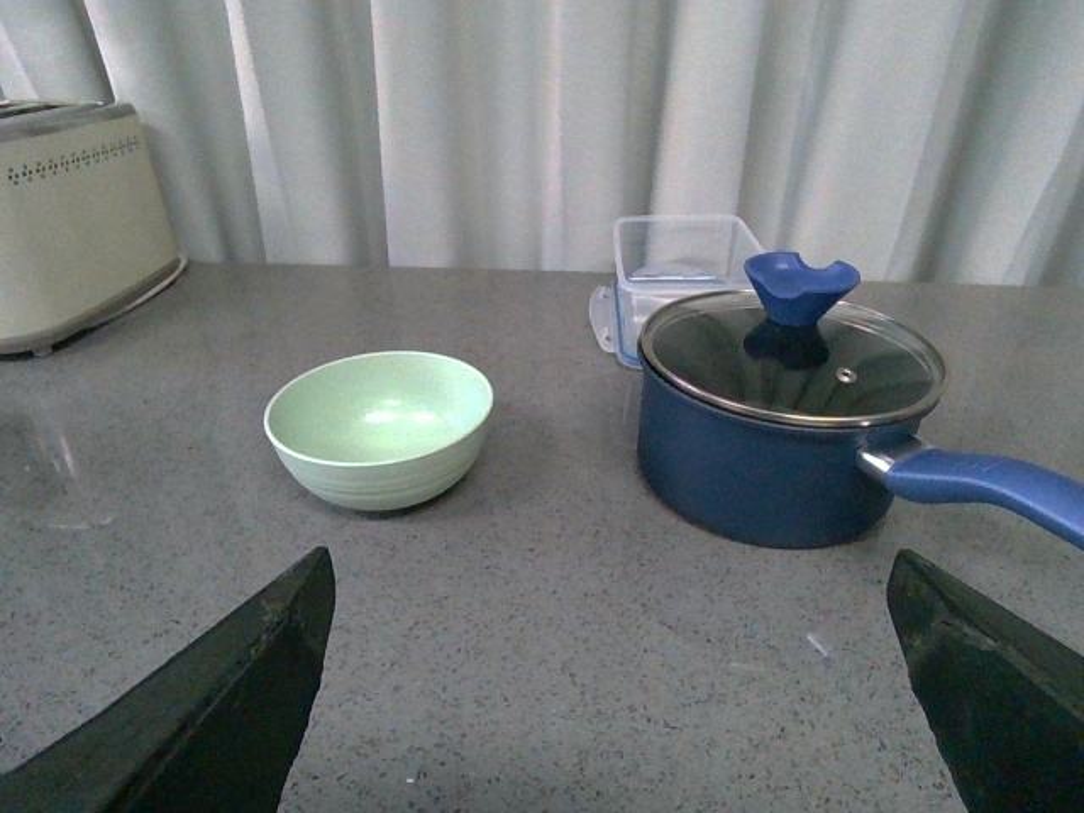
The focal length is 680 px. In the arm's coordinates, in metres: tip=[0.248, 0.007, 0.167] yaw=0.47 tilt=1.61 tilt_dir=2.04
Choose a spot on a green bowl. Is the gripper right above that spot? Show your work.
Green bowl: pixel (375, 431)
Spot straight below the gripper: below the picture
Offset right in the picture ≈ -0.128 m
Offset up in the picture ≈ 0.322 m
Picture right, in the arm's axes = (cos(yaw), sin(yaw)) = (cos(0.47), sin(0.47)) = (0.892, 0.453)
Picture up, in the arm's axes = (-sin(yaw), cos(yaw)) = (-0.453, 0.892)
Move = offset right · picture right + offset up · picture up = -0.128 · (0.892, 0.453) + 0.322 · (-0.453, 0.892) = (-0.260, 0.229) m
Target = tip + move = (0.248, 0.007) + (-0.260, 0.229) = (-0.012, 0.236) m
Distance to move = √((-0.260)² + 0.229²) = 0.346 m
Lined up (within 0.02 m)? 0.346 ≥ 0.02, so no
